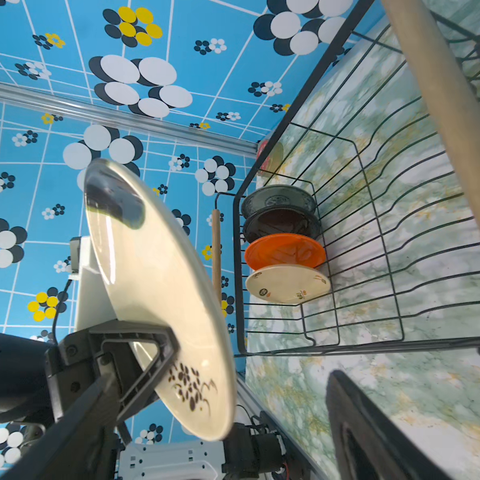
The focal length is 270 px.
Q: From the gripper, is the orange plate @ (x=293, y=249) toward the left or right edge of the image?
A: Right
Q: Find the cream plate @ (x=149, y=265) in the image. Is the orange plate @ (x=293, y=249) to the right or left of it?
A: Right
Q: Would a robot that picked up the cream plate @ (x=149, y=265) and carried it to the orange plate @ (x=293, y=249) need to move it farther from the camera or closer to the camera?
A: Farther
